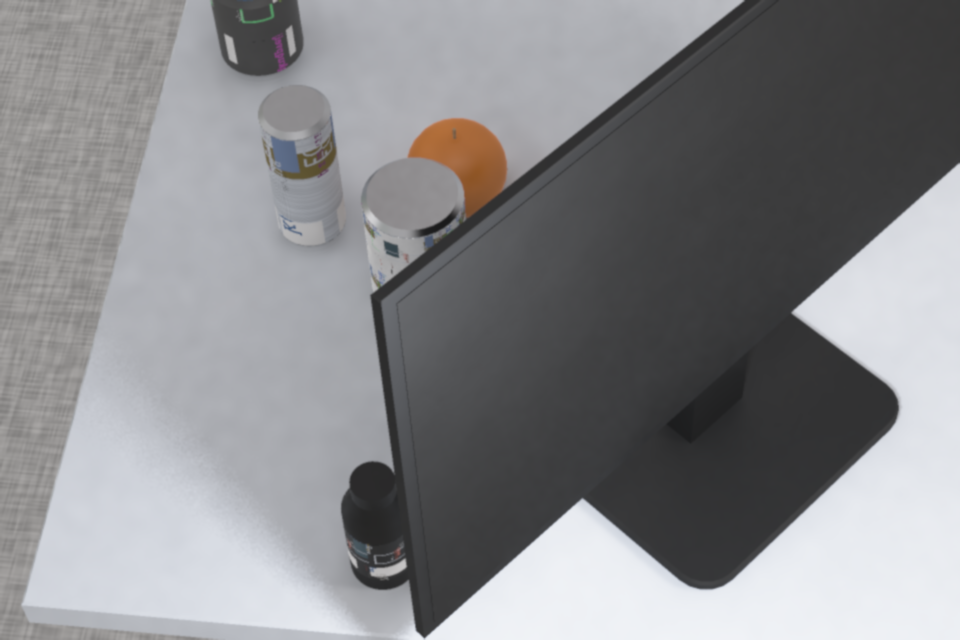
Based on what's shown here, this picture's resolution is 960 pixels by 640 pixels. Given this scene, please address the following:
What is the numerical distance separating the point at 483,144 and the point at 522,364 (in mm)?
433

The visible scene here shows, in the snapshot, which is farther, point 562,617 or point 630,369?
point 562,617

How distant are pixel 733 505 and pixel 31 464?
1.306 m

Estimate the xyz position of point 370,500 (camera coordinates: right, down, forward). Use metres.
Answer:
(-0.071, 0.116, 1.285)

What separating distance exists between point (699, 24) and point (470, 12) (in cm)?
19.2

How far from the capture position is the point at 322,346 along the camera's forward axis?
1486mm

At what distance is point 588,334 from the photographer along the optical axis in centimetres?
114.5

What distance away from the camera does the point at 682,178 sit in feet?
3.647

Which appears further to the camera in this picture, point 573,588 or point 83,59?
point 83,59

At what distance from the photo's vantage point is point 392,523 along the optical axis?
1.305 meters

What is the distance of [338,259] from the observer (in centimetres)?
153.2

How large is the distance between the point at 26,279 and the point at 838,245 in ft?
4.999

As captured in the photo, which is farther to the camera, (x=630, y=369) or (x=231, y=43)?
(x=231, y=43)

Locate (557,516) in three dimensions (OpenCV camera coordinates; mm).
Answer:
(50, 126, 1282)

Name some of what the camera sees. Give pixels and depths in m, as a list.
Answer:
- monitor [667,302]: 1.202 m

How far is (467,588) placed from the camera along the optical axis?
124.2 centimetres

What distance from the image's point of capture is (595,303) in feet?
3.697

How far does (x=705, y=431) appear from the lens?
1.420 m
